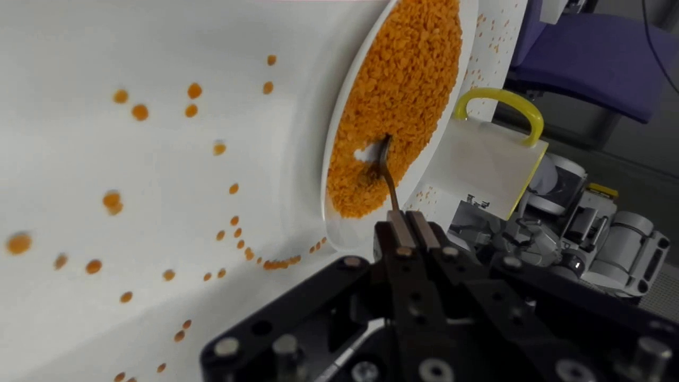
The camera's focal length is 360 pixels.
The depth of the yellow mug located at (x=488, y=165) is 323 millimetres.
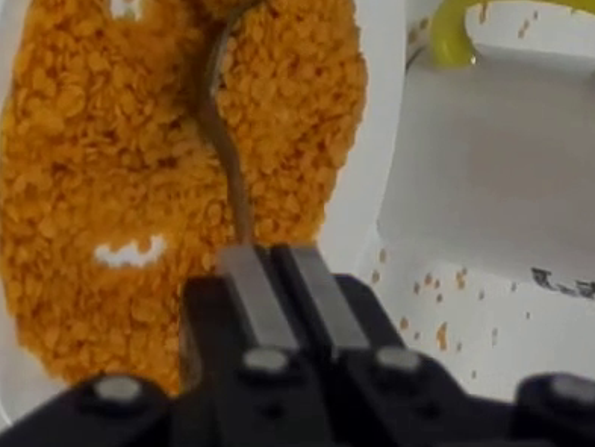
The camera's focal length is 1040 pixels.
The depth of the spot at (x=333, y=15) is 276 millimetres.
